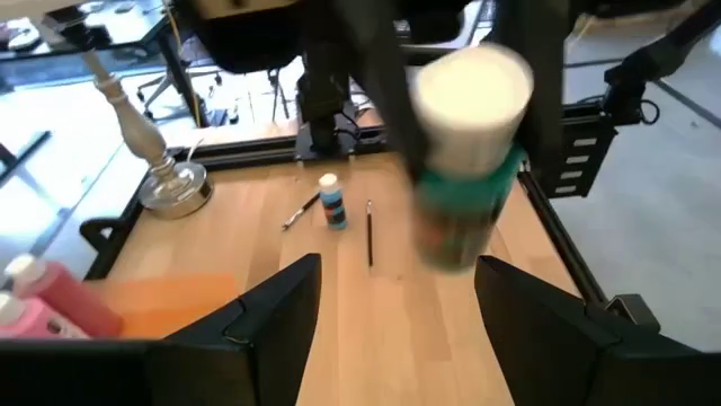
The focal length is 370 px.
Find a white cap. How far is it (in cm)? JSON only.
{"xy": [26, 268], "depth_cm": 40.1}
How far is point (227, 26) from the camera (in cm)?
14.1
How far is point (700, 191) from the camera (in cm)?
171.3
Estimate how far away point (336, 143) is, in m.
0.74
